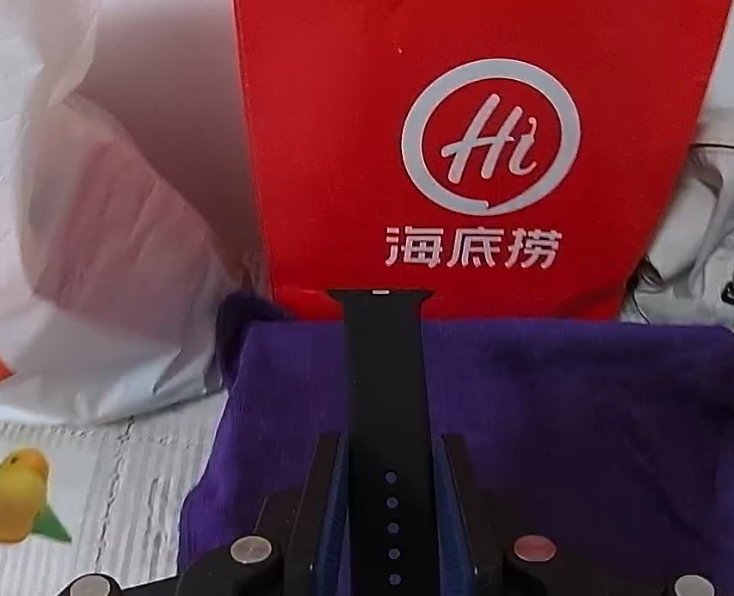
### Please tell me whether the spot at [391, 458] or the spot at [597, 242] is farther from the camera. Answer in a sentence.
I think the spot at [597, 242].

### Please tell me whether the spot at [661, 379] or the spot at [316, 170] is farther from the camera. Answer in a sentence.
I think the spot at [661, 379].

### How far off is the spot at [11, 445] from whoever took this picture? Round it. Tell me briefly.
Close to 27 cm.

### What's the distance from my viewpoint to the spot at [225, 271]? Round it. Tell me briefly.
31 cm or so.

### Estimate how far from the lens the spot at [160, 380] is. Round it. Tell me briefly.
About 27 cm from the camera.

